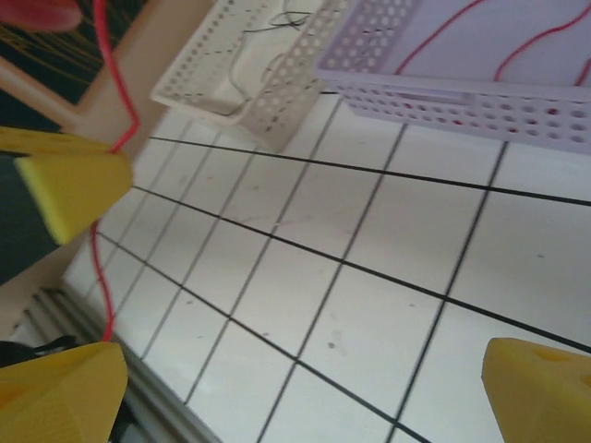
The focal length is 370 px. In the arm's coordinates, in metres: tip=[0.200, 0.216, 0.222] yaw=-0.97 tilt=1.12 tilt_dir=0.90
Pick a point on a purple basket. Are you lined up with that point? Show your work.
Purple basket: pixel (446, 91)
Going straight down, the gripper lands at: (468, 419)
Gap right in the image: about 0.053 m (as if seen from straight overhead; perspective puts the point's pixel left of the landing spot)
Gap up in the image: about 0.211 m
Image right, in the arm's axes = (cos(yaw), sin(yaw)) = (cos(-0.97), sin(-0.97)) = (0.565, -0.825)
Image up, in the arm's axes = (-sin(yaw), cos(yaw)) = (0.825, 0.565)
Move = gap right * image right + gap up * image up = 0.053 * (0.565, -0.825) + 0.211 * (0.825, 0.565) = (0.204, 0.075) m
Target = tip + move = (0.200, 0.216) + (0.204, 0.075) = (0.404, 0.291) m
Distance to move = sqrt(0.204^2 + 0.075^2) = 0.217 m
Lined up (within 0.02 m)? 0.217 >= 0.02, so no
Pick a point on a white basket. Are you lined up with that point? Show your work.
White basket: pixel (271, 76)
Going straight down, the gripper lands at: (468, 419)
Gap right in the image: about -0.104 m
Gap up in the image: about 0.339 m
Image right, in the arm's axes = (cos(yaw), sin(yaw)) = (cos(-0.97), sin(-0.97)) = (0.565, -0.825)
Image up, in the arm's axes = (-sin(yaw), cos(yaw)) = (0.825, 0.565)
Move = gap right * image right + gap up * image up = -0.104 * (0.565, -0.825) + 0.339 * (0.825, 0.565) = (0.221, 0.277) m
Target = tip + move = (0.200, 0.216) + (0.221, 0.277) = (0.421, 0.493) m
Distance to move = sqrt(0.221^2 + 0.277^2) = 0.354 m
Lined up (within 0.02 m)? 0.354 >= 0.02, so no
